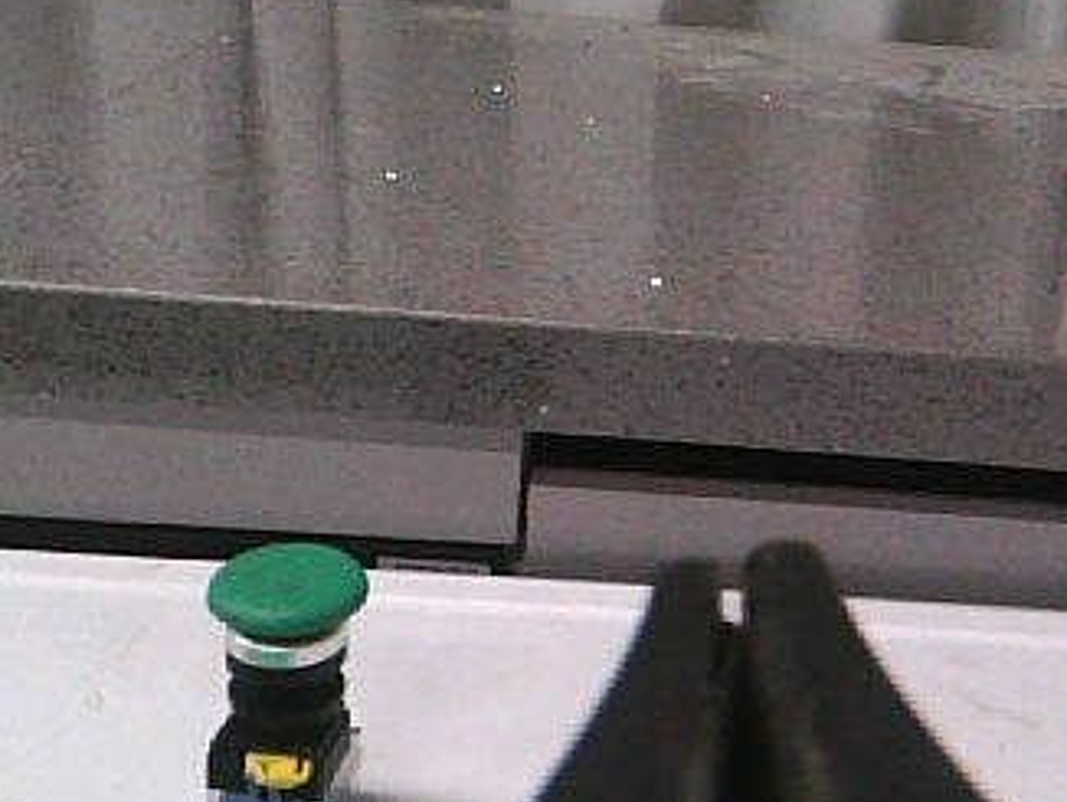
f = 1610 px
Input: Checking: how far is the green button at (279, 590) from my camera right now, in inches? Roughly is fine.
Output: Around 16 inches
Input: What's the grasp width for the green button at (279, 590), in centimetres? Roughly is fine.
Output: Around 4 centimetres
